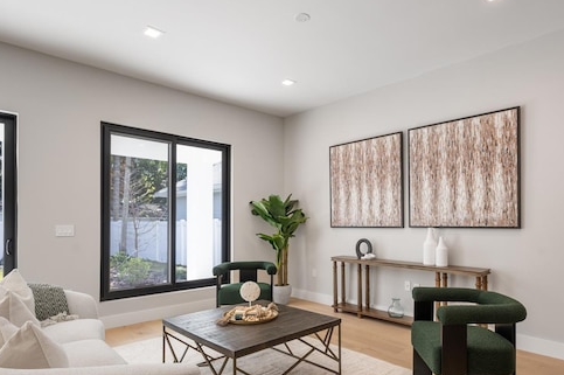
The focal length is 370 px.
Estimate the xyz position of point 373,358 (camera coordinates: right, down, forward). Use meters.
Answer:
(0.79, 1.48, 3.14)

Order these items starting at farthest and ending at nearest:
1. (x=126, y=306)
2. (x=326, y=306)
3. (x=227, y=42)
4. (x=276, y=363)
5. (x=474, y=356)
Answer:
1. (x=326, y=306)
2. (x=126, y=306)
3. (x=227, y=42)
4. (x=276, y=363)
5. (x=474, y=356)

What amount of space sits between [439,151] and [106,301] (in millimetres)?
4074

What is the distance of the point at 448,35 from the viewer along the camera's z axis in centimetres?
339

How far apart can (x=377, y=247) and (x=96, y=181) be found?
3428 mm

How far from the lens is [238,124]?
5560mm

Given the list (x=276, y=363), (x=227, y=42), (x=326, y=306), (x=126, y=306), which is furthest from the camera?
(x=326, y=306)

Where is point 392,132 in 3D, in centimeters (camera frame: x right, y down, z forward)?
(139, -68, 457)

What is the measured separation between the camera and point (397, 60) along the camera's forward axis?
3.92 m

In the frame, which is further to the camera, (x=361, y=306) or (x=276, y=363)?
(x=361, y=306)

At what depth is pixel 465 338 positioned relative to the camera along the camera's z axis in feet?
6.80

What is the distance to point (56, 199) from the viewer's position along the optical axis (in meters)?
3.88

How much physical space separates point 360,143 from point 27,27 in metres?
3.72

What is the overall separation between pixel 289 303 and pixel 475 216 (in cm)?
286

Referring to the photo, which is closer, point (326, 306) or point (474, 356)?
point (474, 356)

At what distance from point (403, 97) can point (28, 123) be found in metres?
4.08

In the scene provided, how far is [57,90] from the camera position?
395 cm

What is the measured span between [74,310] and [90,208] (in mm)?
1574

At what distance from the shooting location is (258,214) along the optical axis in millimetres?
5519

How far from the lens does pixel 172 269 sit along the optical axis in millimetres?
4798

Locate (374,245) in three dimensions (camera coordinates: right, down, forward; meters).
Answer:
(1.19, 0.76, 4.71)

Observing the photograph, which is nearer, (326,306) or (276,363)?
(276,363)

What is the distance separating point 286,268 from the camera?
548 centimetres
